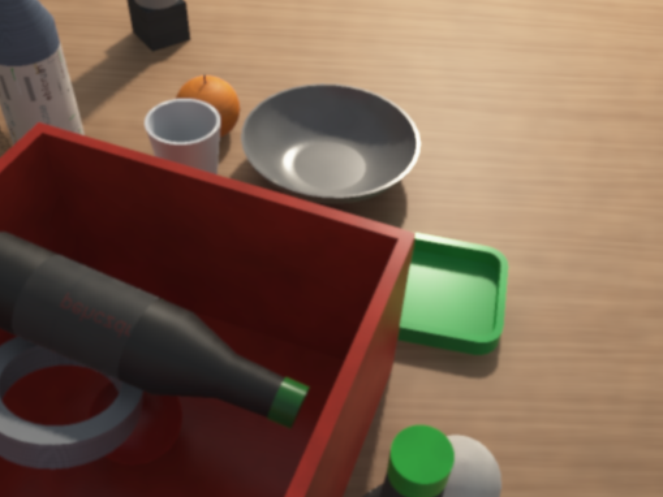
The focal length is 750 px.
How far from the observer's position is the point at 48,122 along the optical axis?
756 millimetres

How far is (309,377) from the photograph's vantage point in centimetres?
63.8

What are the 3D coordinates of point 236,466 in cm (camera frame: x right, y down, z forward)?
(-7.3, 16.8, 58.1)

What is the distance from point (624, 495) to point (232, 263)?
14.25 inches

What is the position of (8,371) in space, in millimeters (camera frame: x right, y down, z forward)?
(-216, 83, 520)

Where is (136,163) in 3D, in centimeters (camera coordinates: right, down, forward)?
(-14.3, -6.3, 56.7)

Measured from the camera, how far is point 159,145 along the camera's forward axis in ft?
2.315

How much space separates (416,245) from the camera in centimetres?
73.7

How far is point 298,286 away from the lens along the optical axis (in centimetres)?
60.1

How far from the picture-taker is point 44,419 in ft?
1.983

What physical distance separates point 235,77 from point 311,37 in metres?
0.134

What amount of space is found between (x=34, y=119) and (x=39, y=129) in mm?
180

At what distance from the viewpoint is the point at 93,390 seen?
623 millimetres

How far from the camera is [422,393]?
0.634m

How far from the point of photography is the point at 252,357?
0.650 metres
